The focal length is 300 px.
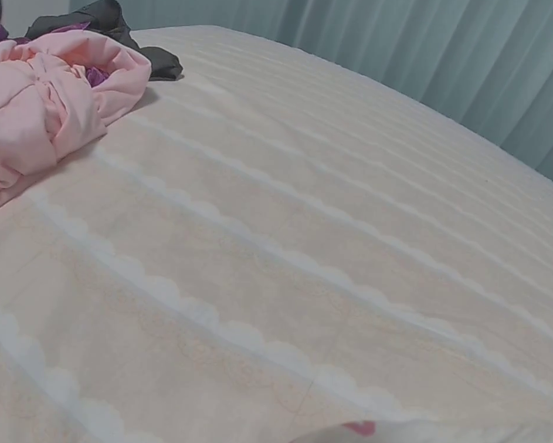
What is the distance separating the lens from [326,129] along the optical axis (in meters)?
0.450

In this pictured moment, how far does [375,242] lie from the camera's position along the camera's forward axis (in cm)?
25.3

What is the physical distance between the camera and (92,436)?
0.343 feet

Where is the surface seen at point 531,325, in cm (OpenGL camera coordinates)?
(23.8, -8.7, -20.9)

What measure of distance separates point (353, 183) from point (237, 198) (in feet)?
0.442

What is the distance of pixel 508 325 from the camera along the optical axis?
203 mm

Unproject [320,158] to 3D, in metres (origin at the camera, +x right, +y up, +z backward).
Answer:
(0.050, 0.075, -0.362)

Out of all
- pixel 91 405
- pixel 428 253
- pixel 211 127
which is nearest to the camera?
pixel 91 405

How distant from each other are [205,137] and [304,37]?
1.199 metres

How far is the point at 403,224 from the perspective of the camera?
0.287m

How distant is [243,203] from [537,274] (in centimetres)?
35.4

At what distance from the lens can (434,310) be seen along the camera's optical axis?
0.663 feet

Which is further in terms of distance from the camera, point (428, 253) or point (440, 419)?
point (428, 253)

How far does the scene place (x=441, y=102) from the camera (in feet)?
3.855

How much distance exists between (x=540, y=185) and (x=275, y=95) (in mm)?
771

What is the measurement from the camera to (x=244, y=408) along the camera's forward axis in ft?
0.417

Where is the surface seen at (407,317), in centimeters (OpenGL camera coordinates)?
(9.1, -6.5, -19.1)

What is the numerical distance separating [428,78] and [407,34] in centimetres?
20.2

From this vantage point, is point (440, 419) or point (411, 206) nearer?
point (440, 419)

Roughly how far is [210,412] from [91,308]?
9.0cm

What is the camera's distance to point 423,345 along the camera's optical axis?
173mm

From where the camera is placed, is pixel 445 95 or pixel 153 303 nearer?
pixel 153 303

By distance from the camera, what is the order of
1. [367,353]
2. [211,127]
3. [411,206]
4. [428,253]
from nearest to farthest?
[367,353]
[428,253]
[411,206]
[211,127]
